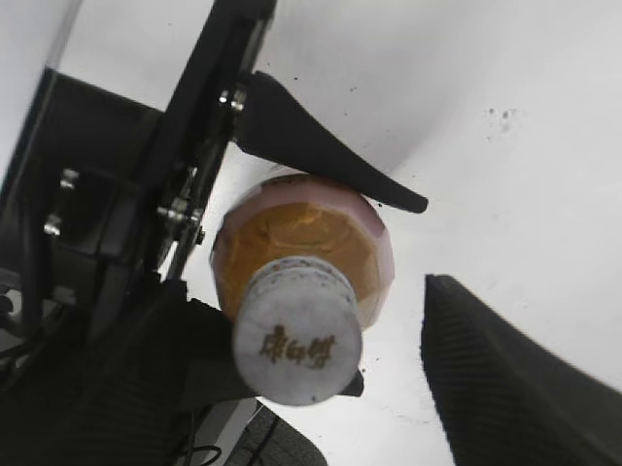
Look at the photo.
Query: Which is nearer to the camera, would you say: the cap @ (296, 335) or pixel (199, 140)?
(a) the cap @ (296, 335)
(b) pixel (199, 140)
Result: a
Query: How far is pixel (374, 32) from me, looking through this camera?
(a) 1.26 m
(b) 0.79 m
(c) 0.49 m
(d) 0.31 m
Result: d
Query: Which is at less depth: pixel (156, 104) or pixel (559, 441)?
(a) pixel (559, 441)
(b) pixel (156, 104)
Result: a
Query: What depth does the camera see pixel (575, 288) at?
(a) 0.08 m
(b) 0.69 m
(c) 0.16 m
(d) 0.33 m
Result: d
Query: how far apart pixel (156, 104) and the cap @ (296, 335)
(a) 0.06 m
(b) 0.03 m
(c) 0.12 m
(d) 0.25 m
Result: d
Query: Is pixel (127, 245) out past 0.06 m from the camera?
(a) No
(b) Yes
Result: b
Query: What's the distance to pixel (388, 269) from the camera position?
(a) 0.08 m
(b) 0.32 m
(c) 0.16 m
(d) 0.04 m
Result: c
